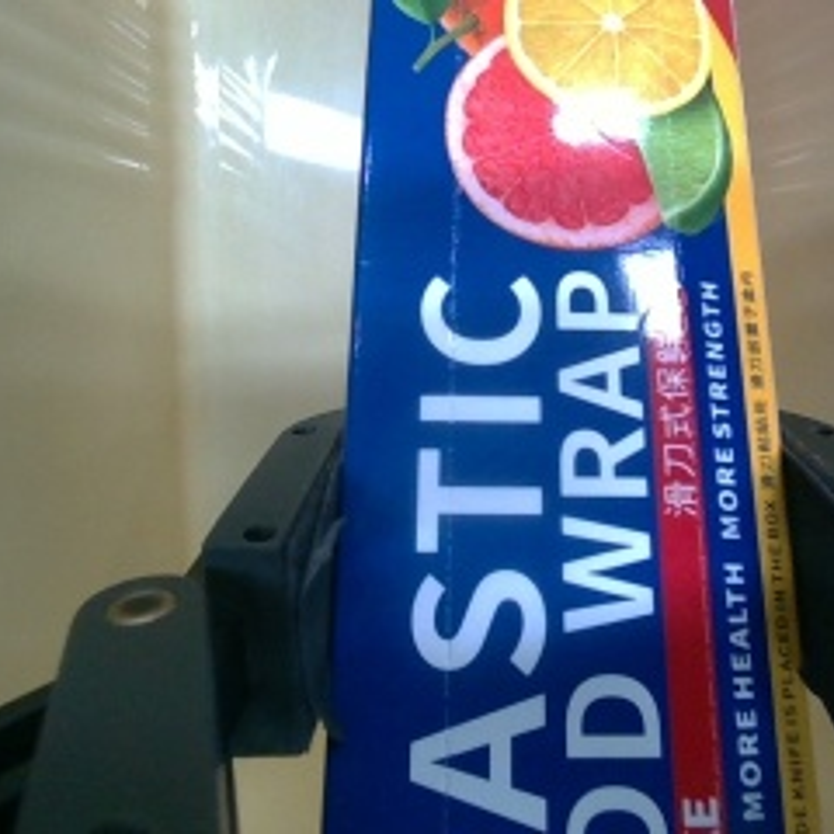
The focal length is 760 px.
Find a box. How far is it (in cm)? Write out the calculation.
Position in the image: (575, 700)
Edges: (349, 417), (773, 417)
Apparent size = 773 - 349 = 424 px
Actual size ≈ 4.9 cm
Depth = focal length · actual size / apparent size = 760 · 4.9 / 424 = 8.8 cm
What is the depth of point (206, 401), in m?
0.229
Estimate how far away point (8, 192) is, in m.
0.134
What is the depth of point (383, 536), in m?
0.083
